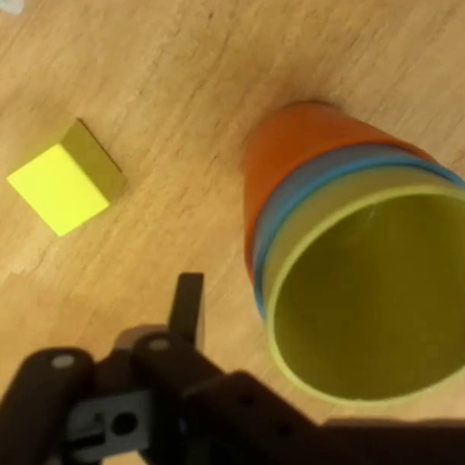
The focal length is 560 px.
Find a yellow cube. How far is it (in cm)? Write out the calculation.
Pixel: (68, 182)
Edge pixels: (35, 210), (105, 152)
Size in the image = sqrt((105 - 35)^2 + (210 - 152)^2) = 91 px
Real size: about 4.0 cm
Distance from the camera = focal length * real size / size in the image = 560 * 4.0 / 91 = 24.6 cm
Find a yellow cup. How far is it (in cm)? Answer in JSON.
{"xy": [385, 247], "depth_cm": 23.6}
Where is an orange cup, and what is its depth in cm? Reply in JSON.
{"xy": [308, 129], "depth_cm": 21.4}
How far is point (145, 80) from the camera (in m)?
0.244
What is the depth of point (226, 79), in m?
0.248
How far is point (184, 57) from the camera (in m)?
0.241
